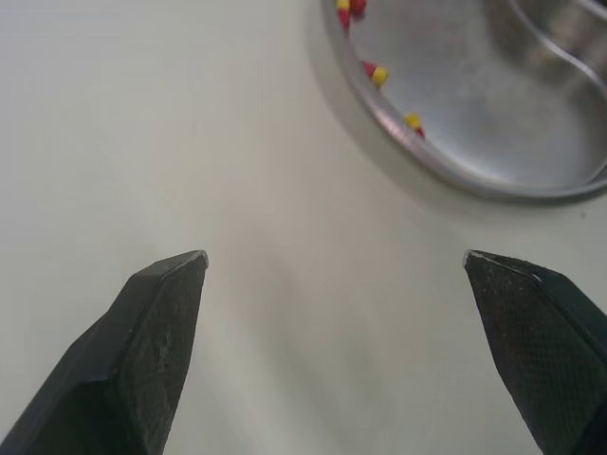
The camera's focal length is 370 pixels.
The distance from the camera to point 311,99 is 7.5 inches.
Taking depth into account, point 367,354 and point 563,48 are 7.0 inches apart.
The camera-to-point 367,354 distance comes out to 6.1 inches.
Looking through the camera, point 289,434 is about 5.8 inches away.
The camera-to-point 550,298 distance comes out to 2.7 inches.
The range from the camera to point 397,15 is 7.9 inches.
